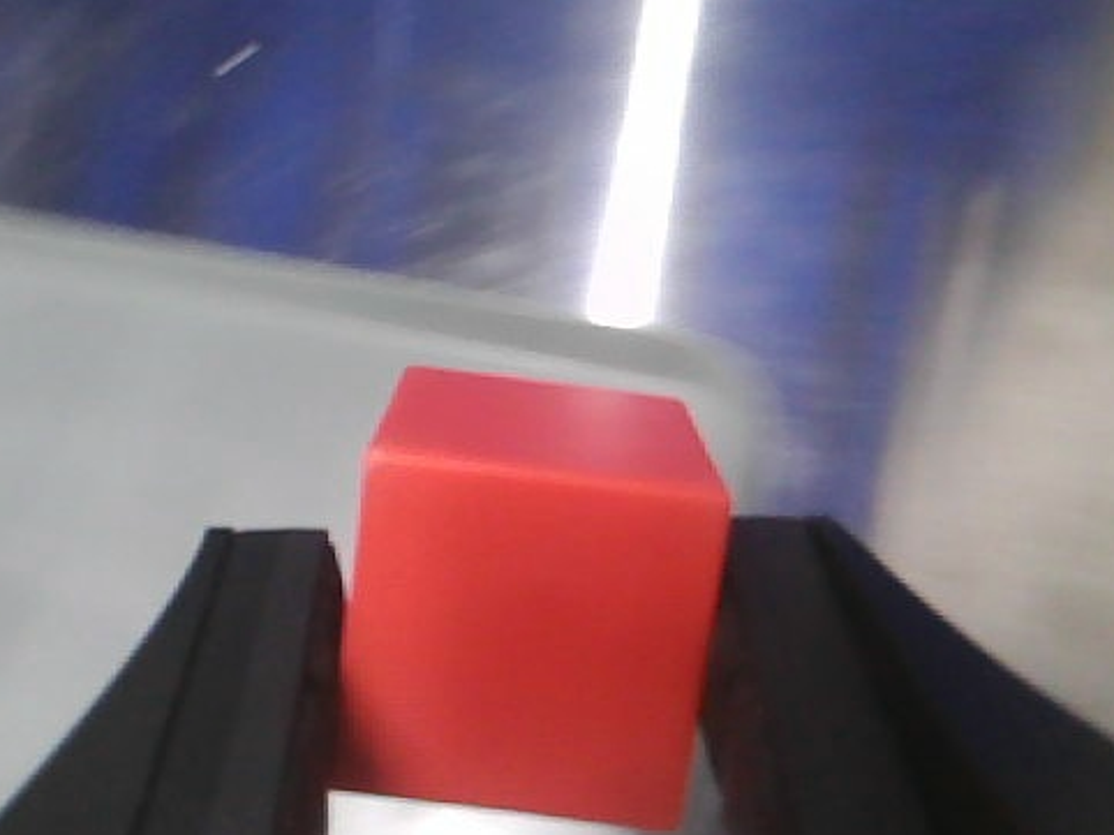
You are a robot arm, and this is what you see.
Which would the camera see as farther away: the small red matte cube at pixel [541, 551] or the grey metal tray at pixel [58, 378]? grey metal tray
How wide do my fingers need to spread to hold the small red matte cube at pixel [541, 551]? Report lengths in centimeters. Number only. 3.1
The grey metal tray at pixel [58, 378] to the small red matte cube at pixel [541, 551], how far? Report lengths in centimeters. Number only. 30.1
